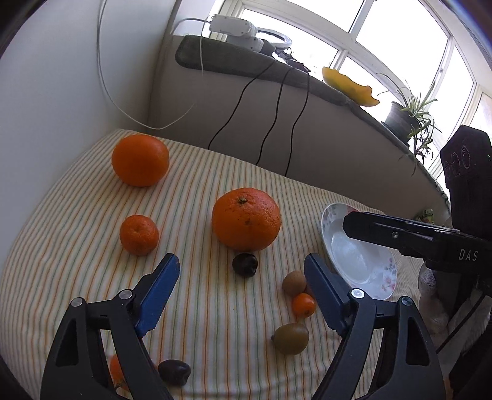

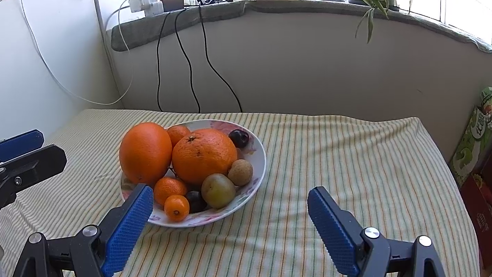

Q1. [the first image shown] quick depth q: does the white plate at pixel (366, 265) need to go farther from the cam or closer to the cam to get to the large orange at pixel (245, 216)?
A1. closer

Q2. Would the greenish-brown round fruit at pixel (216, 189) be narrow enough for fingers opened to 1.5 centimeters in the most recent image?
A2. no

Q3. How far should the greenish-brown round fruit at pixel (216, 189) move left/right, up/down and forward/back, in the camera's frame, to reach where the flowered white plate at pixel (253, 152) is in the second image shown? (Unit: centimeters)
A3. 4.1 centimeters right, then 2.9 centimeters up, then 6.2 centimeters forward

